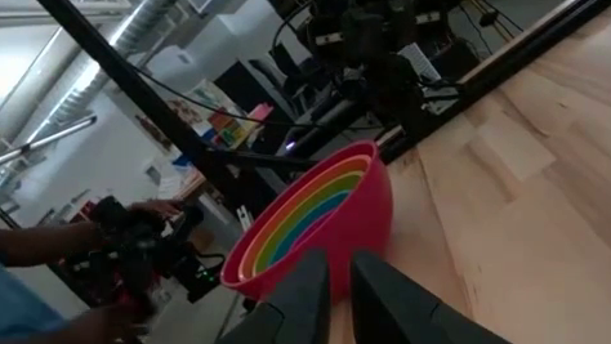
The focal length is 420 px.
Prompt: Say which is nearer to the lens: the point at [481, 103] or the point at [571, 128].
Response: the point at [571, 128]

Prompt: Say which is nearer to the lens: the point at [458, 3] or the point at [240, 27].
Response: the point at [458, 3]

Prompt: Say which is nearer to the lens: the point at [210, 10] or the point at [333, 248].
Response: the point at [333, 248]

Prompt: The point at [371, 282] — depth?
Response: 0.081m

